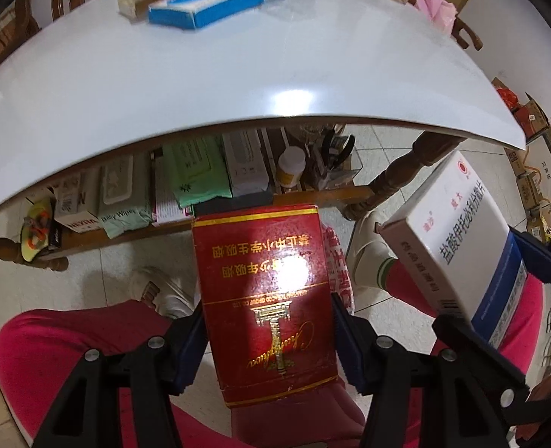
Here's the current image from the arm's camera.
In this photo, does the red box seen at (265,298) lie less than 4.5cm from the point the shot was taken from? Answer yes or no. no
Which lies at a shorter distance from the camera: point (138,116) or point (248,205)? point (138,116)
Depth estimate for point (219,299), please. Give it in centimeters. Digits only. 8.6
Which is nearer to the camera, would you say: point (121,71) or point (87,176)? point (121,71)
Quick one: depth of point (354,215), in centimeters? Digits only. 62.4
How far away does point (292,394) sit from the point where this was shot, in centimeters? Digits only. 8.4
